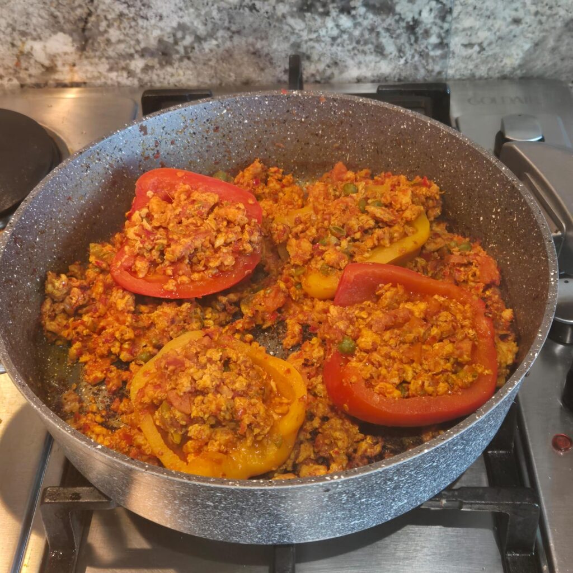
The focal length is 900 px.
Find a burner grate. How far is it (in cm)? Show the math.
Location: (386, 93)
Endpoints: (144, 93), (449, 95)
Span in the image = √((449 − 144)² + (95 − 93)²) = 305 px
Actual span ≈ 20.0 cm
Distance = focal length × actual span / span in the image = 900 × 20.0 / 305 = 59.0 cm
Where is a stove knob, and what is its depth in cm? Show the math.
Location: (518, 130)
Endpoints: (496, 137), (539, 123)
Span in the image = √((539 − 496)² + (137 − 123)²) = 45 px
Actual span ≈ 2.9 cm
Distance = focal length × actual span / span in the image = 900 × 2.9 / 45 = 58.0 cm
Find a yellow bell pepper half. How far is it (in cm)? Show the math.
Location: (242, 452)
Endpoints: (140, 427), (304, 416)
Span in the image = √((304 − 140)² + (427 − 416)²) = 164 px
Actual span ≈ 8.2 cm
Distance = focal length × actual span / span in the image = 900 × 8.2 / 164 = 45.0 cm
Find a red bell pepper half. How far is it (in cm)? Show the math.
Location: (418, 405)
Endpoints: (345, 268), (454, 418)
Span in the image = √((454 − 345)² + (418 − 268)²) = 185 px
Actual span ≈ 9.5 cm
Distance = focal length × actual span / span in the image = 900 × 9.5 / 185 = 46.2 cm
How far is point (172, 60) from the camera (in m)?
0.62
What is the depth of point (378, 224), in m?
0.52
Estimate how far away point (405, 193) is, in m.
0.52
